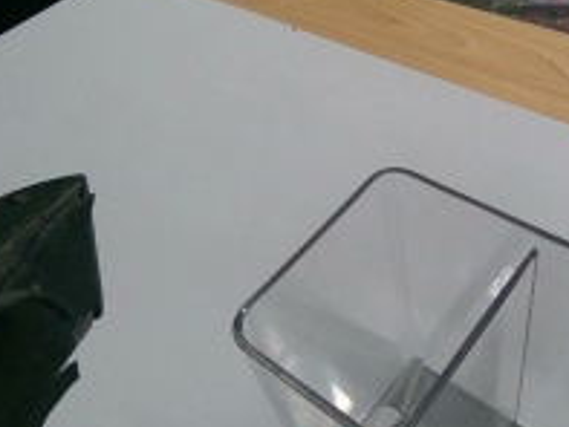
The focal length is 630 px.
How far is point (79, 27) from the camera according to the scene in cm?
45.5

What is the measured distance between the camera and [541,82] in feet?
1.16

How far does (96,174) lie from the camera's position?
0.34 m

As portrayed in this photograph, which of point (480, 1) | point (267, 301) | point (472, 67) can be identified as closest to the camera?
point (267, 301)

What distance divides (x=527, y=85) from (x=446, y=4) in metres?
0.11

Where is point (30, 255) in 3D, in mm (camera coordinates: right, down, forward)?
(-30, 5, 77)

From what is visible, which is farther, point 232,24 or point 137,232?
point 232,24

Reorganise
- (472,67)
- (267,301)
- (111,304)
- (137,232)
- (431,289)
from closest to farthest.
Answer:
(267,301) → (431,289) → (111,304) → (137,232) → (472,67)

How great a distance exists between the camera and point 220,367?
0.25 meters

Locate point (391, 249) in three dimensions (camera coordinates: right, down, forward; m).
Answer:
(0.030, 0.010, 0.175)

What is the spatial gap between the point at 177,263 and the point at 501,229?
177 mm

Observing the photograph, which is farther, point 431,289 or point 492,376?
point 431,289

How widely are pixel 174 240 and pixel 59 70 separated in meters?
0.19

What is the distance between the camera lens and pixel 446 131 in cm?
31.3

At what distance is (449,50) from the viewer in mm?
390

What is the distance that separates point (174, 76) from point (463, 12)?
0.654 feet

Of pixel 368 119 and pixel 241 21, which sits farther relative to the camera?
pixel 241 21

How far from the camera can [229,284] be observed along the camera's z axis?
0.28 meters

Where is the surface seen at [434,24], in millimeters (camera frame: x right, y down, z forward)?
(102, -129, 413)

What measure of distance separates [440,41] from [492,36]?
34 millimetres

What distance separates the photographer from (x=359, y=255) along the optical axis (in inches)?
6.54

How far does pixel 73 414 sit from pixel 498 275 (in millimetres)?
174

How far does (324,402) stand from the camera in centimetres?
12.3
